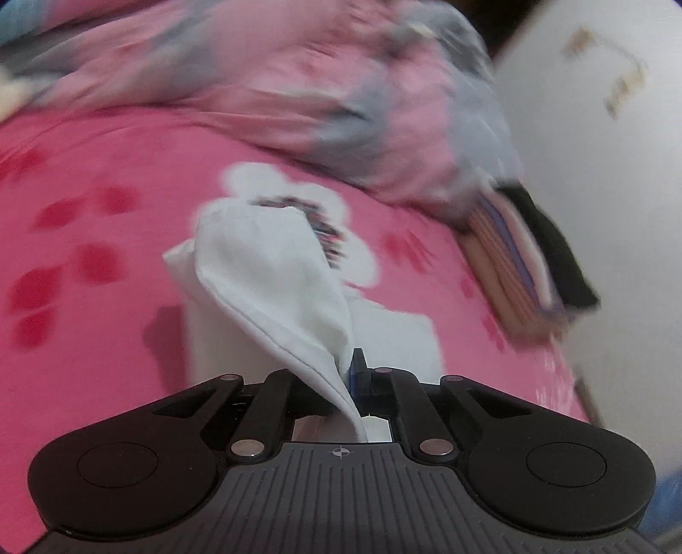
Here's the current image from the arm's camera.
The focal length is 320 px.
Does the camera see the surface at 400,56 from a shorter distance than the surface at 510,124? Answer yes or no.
Yes.
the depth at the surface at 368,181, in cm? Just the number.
52
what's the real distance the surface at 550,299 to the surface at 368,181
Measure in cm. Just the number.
36
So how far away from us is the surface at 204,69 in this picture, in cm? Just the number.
36
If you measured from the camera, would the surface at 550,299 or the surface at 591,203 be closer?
surface at 550,299
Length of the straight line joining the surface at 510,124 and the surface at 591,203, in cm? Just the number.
66
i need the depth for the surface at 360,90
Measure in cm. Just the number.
47
